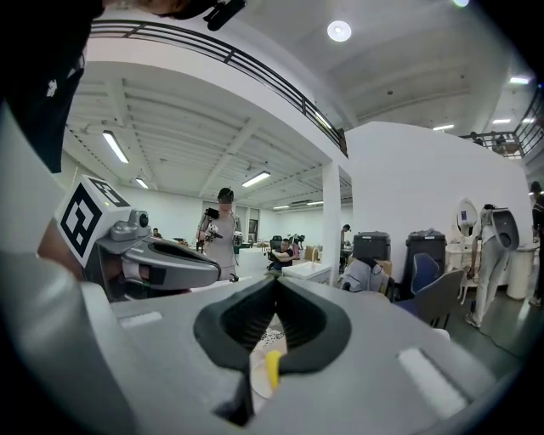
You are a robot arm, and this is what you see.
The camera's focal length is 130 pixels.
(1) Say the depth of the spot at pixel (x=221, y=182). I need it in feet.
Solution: 13.1 feet
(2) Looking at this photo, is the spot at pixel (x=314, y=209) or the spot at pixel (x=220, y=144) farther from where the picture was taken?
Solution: The spot at pixel (x=314, y=209)
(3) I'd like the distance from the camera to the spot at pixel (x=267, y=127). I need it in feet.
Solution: 4.8 feet
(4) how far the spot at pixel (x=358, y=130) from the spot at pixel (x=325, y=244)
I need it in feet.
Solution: 9.5 feet
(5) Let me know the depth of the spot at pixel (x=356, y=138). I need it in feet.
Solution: 8.4 feet
